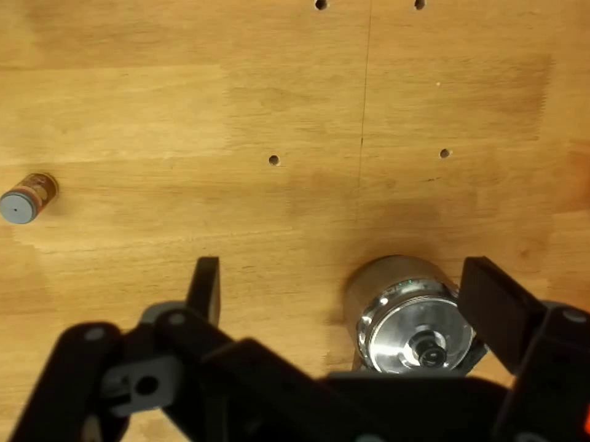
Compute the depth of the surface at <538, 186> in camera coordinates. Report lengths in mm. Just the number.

460

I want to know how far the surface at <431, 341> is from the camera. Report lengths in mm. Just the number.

399

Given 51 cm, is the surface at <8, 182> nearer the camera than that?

Yes.

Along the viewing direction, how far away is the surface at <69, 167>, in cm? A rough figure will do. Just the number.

38

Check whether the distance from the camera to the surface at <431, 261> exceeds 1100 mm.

No.

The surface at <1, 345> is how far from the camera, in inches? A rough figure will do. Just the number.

17

